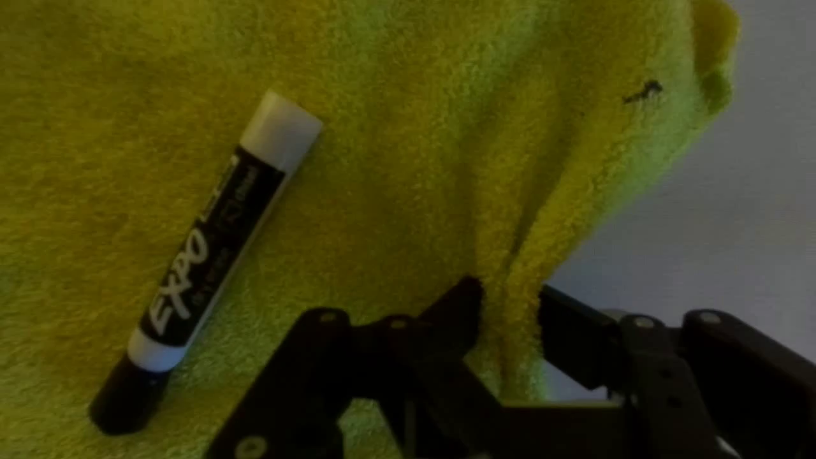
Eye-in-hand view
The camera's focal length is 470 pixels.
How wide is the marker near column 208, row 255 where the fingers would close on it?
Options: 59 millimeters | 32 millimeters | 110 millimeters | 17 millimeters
17 millimeters
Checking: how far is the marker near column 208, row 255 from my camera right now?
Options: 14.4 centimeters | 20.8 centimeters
14.4 centimeters
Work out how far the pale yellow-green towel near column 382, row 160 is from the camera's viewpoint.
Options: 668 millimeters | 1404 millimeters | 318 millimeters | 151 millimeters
151 millimeters
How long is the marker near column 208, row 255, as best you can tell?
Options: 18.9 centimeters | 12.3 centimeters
12.3 centimeters
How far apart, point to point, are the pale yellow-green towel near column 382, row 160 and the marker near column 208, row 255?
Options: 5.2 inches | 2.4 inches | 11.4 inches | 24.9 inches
2.4 inches
